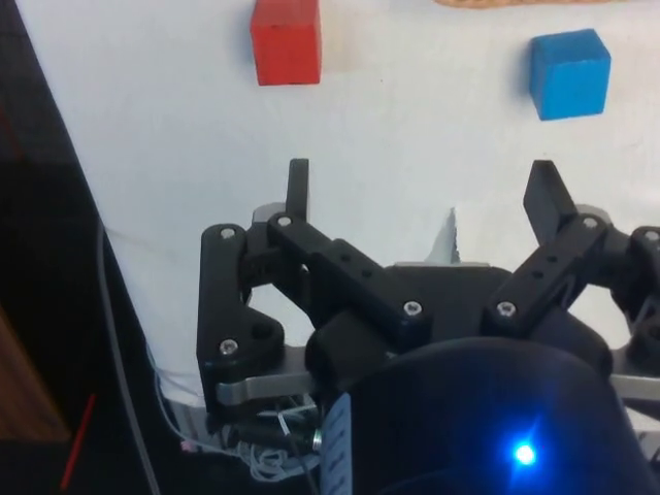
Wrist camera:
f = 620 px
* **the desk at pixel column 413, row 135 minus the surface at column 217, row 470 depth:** -45.4 centimeters
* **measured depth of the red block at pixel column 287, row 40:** 47.2 centimeters
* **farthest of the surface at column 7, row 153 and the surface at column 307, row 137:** the surface at column 7, row 153
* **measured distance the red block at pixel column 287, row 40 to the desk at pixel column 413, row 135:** 16.4 centimeters
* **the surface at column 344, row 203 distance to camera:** 64.5 centimeters
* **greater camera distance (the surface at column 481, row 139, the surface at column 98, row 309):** the surface at column 98, row 309
